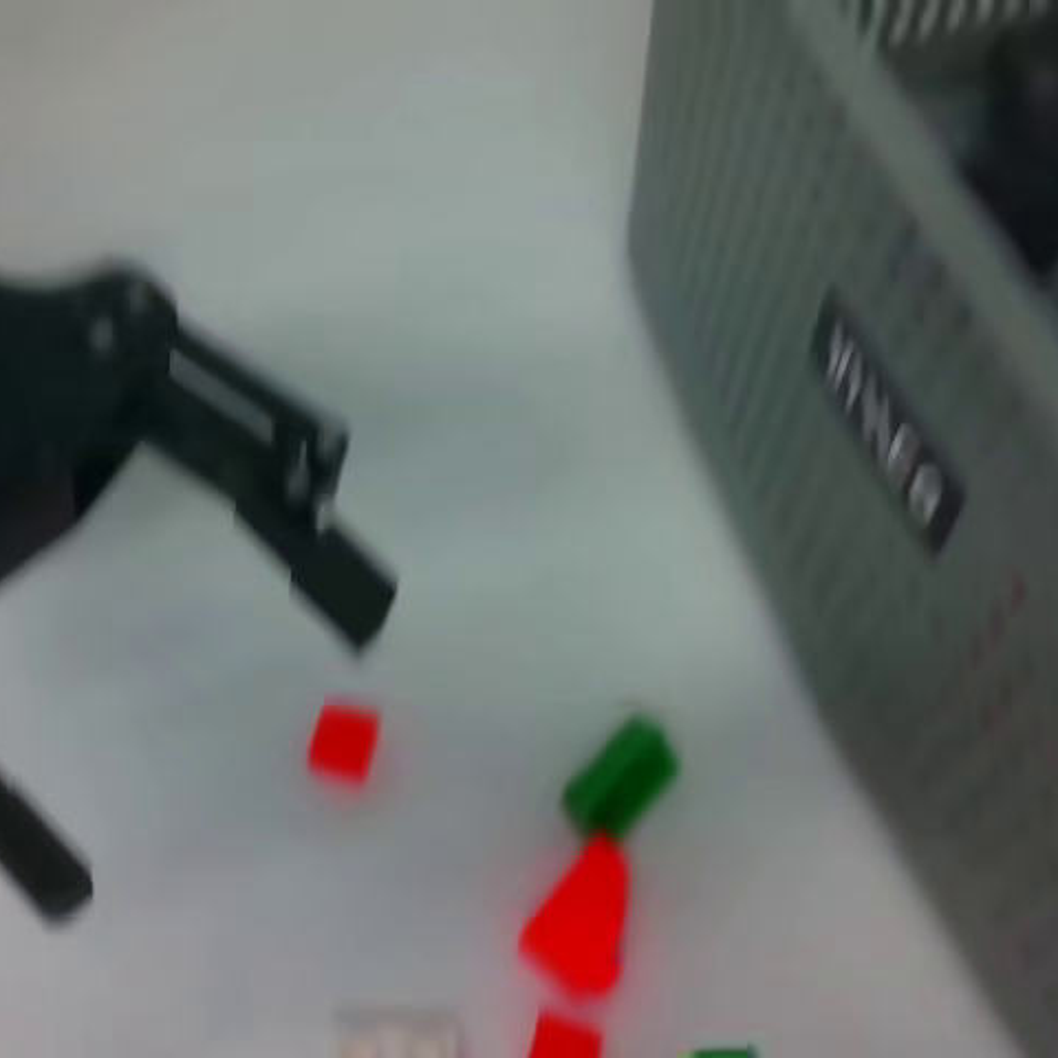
### If you cropped inward from the right edge of this photo, which would be cut off first, the green block at pixel <618, 787> or the small red block at pixel <347, 728>?
the green block

### Put a dot at the midpoint of the green block at pixel <618, 787> and the small red block at pixel <347, 728>: is the small red block at pixel <347, 728> to the dot's left or right?
left

